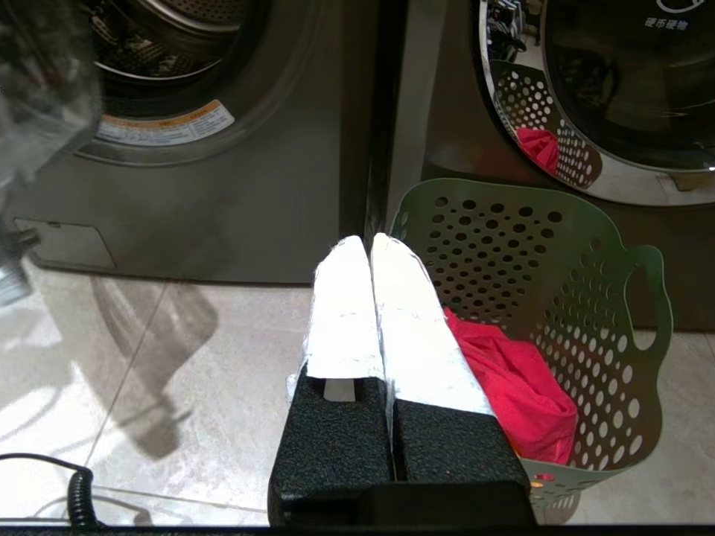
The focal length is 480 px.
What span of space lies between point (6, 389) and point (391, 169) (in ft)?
2.357

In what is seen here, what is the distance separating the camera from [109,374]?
78.5cm

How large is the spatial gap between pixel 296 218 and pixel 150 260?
0.976ft

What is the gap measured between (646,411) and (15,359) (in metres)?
0.923

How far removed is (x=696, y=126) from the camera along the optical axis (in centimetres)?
60.4

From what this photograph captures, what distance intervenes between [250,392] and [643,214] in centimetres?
63.7

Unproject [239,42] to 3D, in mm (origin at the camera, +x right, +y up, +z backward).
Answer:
(-151, 289, -606)

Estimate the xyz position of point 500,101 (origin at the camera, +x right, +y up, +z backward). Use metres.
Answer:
(0.168, 0.198, -0.582)

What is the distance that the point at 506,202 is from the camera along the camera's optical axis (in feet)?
2.231

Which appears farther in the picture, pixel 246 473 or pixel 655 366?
pixel 246 473

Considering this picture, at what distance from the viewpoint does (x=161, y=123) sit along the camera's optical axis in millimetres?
689

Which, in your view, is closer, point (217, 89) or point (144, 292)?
point (217, 89)

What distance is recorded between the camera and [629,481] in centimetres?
72.1

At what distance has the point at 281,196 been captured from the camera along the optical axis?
751 millimetres

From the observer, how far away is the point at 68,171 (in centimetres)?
72.0

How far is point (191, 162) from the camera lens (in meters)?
0.704

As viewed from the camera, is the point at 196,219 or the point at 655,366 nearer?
the point at 655,366

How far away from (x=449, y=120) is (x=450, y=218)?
0.489ft

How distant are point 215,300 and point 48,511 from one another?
16.10 inches

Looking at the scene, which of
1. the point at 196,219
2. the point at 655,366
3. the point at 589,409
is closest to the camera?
the point at 655,366

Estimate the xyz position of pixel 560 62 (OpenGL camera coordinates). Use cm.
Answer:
(22.3, 22.6, -54.3)

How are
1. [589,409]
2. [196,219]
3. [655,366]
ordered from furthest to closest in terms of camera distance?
[196,219], [589,409], [655,366]

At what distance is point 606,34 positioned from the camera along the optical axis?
522 mm
